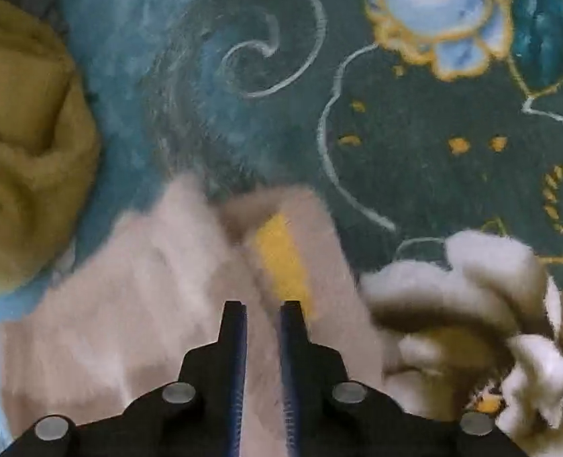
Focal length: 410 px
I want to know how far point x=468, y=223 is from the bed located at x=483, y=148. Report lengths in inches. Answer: roughly 1.4 in
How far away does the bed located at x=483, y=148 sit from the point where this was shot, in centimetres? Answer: Close to 17.6 cm.
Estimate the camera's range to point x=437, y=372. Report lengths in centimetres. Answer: Depth: 18.8 cm.
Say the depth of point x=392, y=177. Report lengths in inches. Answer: Approximately 7.8 in.
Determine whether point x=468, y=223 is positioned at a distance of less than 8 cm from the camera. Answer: nope
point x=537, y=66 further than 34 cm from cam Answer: nope
